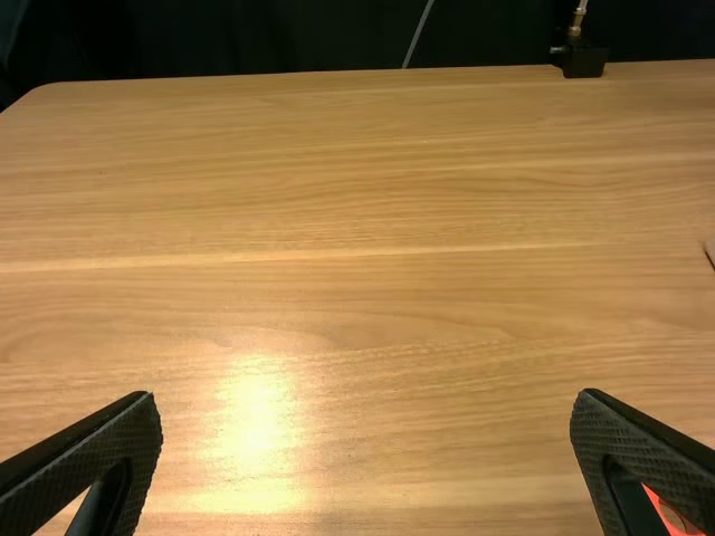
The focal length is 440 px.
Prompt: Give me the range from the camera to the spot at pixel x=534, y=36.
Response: about 65.2 centimeters

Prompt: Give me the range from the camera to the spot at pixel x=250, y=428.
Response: about 21.9 centimeters

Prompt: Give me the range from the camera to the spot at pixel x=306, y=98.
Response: about 50.5 centimeters

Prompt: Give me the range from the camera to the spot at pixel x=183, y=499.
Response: about 19.5 centimeters

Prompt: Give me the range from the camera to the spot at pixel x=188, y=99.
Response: about 51.3 centimeters

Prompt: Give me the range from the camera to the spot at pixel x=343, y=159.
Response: about 40.5 centimeters

